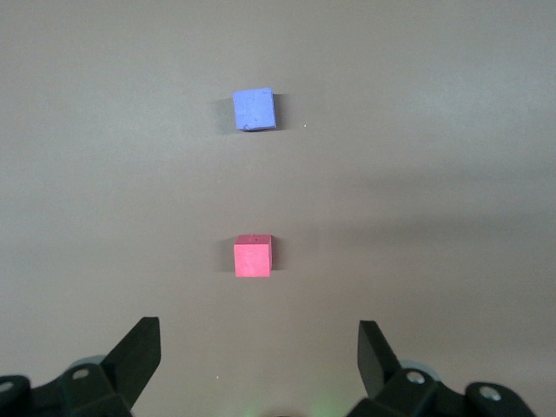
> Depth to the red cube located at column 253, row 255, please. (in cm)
Maybe 57.8 centimetres.
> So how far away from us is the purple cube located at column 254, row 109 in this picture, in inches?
20.8 inches.
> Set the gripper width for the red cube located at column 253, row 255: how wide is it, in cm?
I'd estimate 6.6 centimetres.
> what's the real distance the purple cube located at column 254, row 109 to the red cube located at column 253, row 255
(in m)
Roughly 0.241 metres.
